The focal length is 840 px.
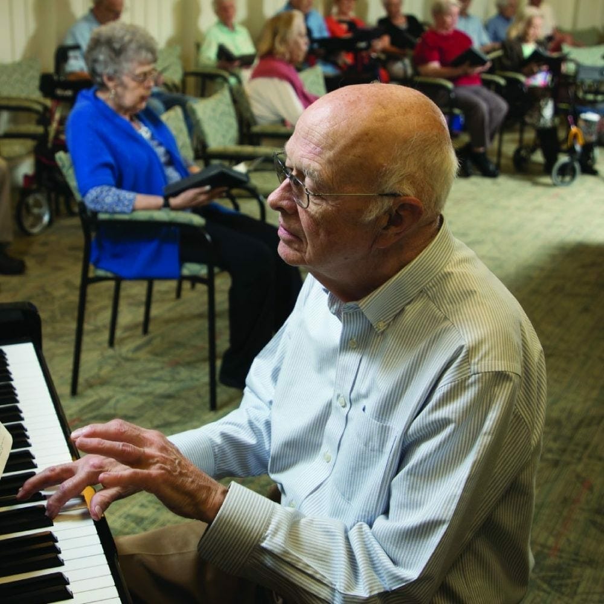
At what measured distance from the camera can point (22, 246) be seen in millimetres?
4555

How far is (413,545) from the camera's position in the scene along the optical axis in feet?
3.75

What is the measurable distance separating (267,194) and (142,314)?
2.62 ft

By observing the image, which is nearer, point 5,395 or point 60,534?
point 60,534

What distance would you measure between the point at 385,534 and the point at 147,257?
1929 mm

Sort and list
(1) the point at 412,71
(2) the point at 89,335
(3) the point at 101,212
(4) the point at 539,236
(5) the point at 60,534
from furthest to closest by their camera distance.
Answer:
(1) the point at 412,71, (4) the point at 539,236, (2) the point at 89,335, (3) the point at 101,212, (5) the point at 60,534

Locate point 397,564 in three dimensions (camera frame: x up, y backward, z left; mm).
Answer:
(-364, -1159, -132)

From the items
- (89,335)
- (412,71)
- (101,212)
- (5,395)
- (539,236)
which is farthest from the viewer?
(412,71)

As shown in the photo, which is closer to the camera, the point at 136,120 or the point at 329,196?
the point at 329,196

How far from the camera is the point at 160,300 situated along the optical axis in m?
3.91

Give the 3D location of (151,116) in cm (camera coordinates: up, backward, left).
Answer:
(74, -333, 60)

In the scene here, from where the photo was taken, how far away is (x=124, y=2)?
643 centimetres

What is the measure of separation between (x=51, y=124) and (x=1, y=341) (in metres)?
3.80

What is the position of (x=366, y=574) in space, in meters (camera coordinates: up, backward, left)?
(-0.38, -1.16, -0.09)

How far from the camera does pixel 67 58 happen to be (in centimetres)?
569

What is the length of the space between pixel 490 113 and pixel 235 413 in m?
5.78

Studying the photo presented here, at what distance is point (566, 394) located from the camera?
126 inches

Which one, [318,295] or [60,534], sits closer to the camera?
[60,534]

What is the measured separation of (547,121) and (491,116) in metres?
0.57

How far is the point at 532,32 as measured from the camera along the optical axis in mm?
7555

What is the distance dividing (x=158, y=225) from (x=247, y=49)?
196 inches

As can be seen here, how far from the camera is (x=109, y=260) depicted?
9.64 feet

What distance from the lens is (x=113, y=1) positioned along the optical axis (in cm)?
584
